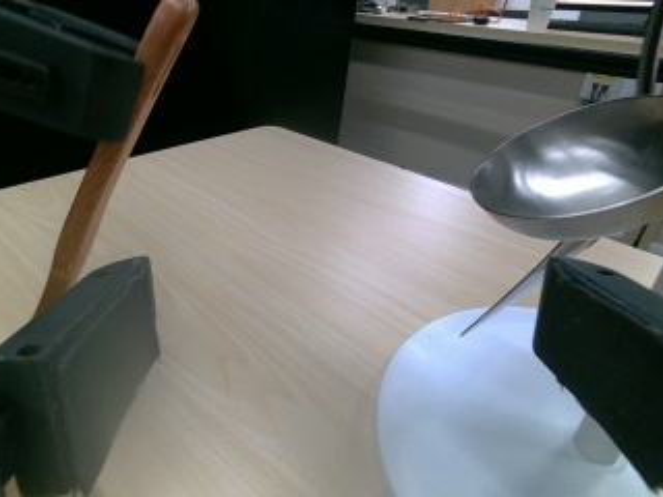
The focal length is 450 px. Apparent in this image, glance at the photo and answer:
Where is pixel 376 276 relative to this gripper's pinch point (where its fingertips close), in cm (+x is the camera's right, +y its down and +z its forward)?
(3.2, 1.5, 24.0)

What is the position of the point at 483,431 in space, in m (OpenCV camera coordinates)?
(0.074, 0.090, 0.225)

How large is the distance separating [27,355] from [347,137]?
5.838 feet

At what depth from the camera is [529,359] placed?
0.272 metres

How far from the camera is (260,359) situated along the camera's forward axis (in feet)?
0.880

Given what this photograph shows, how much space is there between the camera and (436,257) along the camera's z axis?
1.261 feet

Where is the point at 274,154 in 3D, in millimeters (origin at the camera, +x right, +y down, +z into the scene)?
(-73, -119, 565)

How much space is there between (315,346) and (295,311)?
0.036 m

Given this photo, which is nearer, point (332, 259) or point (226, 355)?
point (226, 355)

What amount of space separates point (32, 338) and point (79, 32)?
0.108m

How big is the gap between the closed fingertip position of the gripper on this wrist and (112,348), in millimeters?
56

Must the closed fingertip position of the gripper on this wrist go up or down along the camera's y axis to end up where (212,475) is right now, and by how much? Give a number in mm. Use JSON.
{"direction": "down", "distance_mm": 98}

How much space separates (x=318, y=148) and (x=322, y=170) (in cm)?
7.6

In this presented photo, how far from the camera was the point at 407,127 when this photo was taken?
1.602 m

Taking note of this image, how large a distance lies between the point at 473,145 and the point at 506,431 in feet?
4.533

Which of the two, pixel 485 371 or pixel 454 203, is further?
pixel 454 203

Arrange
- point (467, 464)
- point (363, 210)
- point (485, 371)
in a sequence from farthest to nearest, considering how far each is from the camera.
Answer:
point (363, 210)
point (485, 371)
point (467, 464)

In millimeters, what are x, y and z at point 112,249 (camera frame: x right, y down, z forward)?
(-179, 1, 358)

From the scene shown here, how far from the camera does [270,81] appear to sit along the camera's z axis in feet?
4.428

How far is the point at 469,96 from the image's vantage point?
4.703 feet

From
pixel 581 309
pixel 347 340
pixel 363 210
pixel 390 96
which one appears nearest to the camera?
pixel 581 309

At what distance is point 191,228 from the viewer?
39.4cm

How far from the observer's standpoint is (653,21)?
6.29 inches

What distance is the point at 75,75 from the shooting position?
108 mm

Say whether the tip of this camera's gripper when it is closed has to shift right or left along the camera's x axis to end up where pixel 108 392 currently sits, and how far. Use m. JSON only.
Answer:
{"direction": "left", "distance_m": 0.039}

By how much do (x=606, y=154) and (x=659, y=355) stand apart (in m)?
0.101

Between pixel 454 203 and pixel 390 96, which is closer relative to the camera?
pixel 454 203
